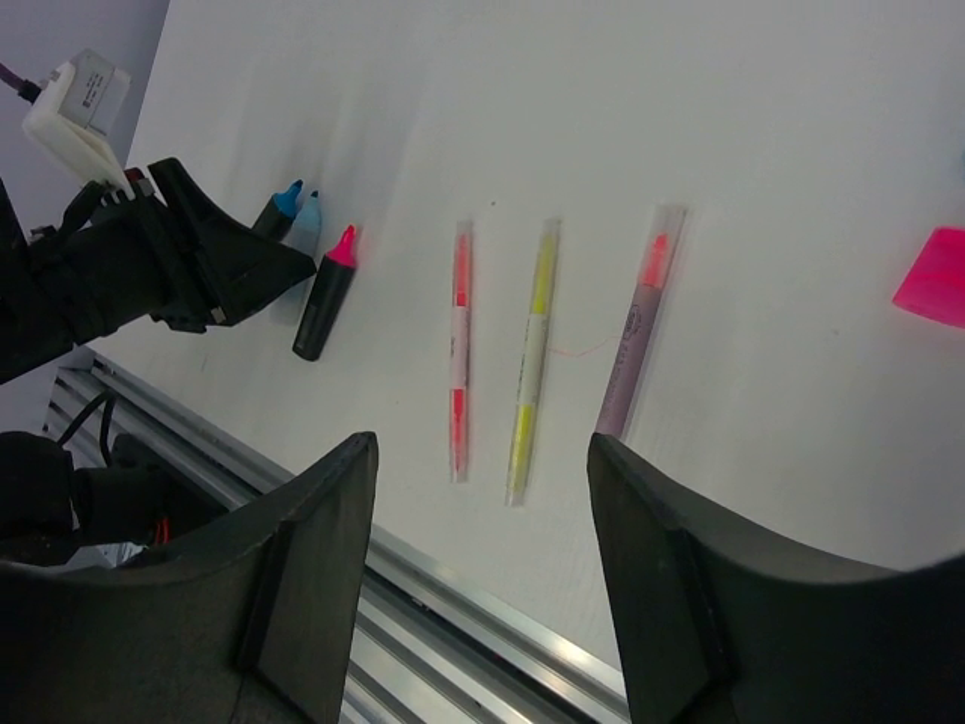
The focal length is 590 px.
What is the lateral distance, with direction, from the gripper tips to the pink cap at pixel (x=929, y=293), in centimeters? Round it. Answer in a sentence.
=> Compared with the fingertips, the pink cap at pixel (x=929, y=293) sits off to the side by 16 centimeters right.
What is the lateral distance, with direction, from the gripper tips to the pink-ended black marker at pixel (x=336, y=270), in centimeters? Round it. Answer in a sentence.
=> Compared with the fingertips, the pink-ended black marker at pixel (x=336, y=270) sits off to the side by 10 centimeters left.
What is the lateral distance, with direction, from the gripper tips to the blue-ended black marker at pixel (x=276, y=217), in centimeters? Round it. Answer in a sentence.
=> Compared with the fingertips, the blue-ended black marker at pixel (x=276, y=217) sits off to the side by 16 centimeters left.
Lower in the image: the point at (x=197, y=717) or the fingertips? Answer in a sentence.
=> The point at (x=197, y=717) is lower in the image.
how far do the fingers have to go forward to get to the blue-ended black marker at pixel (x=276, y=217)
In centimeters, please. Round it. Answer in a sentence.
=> Moving straight along its axis, the tool tip reaches the level of the blue-ended black marker at pixel (x=276, y=217) after 30 centimeters.
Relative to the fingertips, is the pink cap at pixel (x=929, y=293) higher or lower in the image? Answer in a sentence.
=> The pink cap at pixel (x=929, y=293) is higher in the image.
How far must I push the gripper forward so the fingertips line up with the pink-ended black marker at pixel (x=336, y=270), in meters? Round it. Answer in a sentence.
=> Along where the gripper points, the separation between its tips and the pink-ended black marker at pixel (x=336, y=270) is 0.23 meters.
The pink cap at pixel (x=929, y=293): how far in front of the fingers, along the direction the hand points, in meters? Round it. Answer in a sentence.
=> The approach-axis offset between the TCP and the pink cap at pixel (x=929, y=293) is 0.07 meters.
